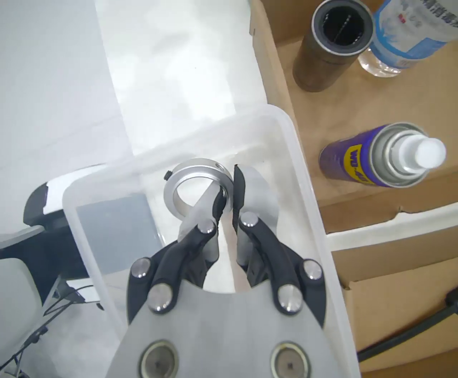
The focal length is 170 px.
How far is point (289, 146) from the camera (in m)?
0.115
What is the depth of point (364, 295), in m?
0.205
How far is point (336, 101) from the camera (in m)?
0.191
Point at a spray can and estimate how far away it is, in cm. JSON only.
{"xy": [393, 155], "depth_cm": 9.8}
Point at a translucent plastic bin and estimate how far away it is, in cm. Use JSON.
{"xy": [120, 219], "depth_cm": 20.0}
